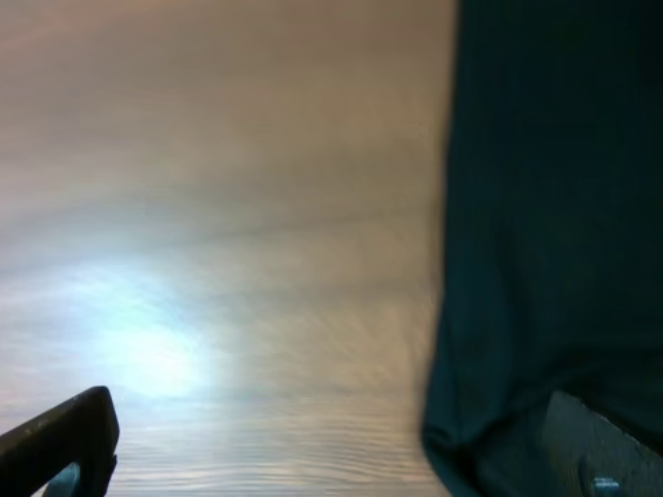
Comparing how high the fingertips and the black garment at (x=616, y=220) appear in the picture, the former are lower.
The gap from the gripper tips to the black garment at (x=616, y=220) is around 21 cm.
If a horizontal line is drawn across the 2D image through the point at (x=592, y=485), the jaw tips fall above it.
